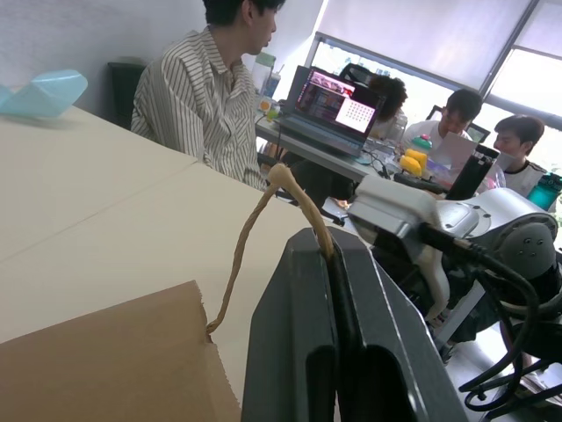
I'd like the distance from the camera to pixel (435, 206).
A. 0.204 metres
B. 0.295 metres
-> A. 0.204 metres
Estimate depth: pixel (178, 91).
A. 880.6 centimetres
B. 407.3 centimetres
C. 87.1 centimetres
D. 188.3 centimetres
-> C. 87.1 centimetres
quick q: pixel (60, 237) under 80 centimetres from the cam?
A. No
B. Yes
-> B. Yes
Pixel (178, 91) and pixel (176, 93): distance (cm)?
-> 0.6 centimetres
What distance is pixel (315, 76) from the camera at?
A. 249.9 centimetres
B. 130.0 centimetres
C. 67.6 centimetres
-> B. 130.0 centimetres
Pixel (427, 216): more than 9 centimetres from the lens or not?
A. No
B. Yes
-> B. Yes
